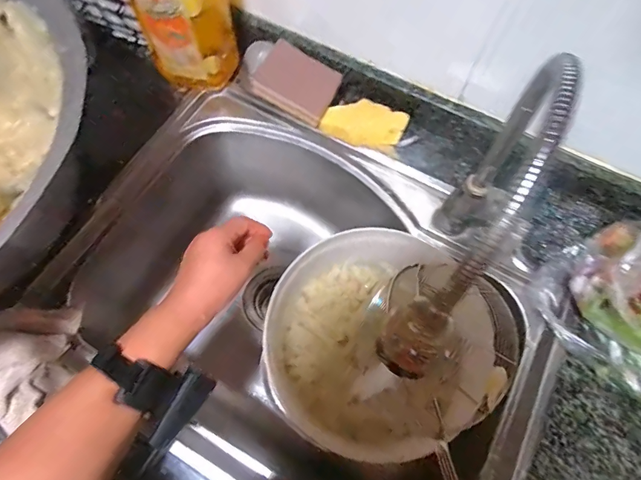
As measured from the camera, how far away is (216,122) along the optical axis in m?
0.562

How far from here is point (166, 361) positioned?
338 mm

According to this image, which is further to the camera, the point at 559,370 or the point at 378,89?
the point at 378,89

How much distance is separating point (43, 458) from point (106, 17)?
0.550 meters

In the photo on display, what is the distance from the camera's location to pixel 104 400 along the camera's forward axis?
302mm

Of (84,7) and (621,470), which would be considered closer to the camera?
(621,470)

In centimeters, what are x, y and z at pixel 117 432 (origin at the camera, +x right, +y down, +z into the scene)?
(-15.7, 14.9, 30.4)

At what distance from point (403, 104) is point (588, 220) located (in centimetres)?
26.6

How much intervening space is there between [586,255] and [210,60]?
510mm

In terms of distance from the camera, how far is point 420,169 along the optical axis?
535mm

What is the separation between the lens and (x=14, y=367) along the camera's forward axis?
398mm

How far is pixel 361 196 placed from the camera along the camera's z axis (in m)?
0.749

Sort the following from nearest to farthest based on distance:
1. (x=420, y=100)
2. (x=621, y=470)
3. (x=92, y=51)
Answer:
(x=621, y=470) < (x=420, y=100) < (x=92, y=51)

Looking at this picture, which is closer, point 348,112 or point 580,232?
point 580,232

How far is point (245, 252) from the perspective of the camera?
0.397 m

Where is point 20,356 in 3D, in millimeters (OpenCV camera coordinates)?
(-306, 119, 402)

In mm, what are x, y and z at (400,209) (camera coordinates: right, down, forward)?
(107, -41, 529)

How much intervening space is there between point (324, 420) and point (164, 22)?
50.1cm

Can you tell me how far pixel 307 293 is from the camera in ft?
1.721

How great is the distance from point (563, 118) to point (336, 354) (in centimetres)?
35.8

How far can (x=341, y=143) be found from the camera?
53.4cm

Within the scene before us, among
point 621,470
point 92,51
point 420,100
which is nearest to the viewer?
point 621,470

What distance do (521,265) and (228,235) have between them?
35.1 centimetres
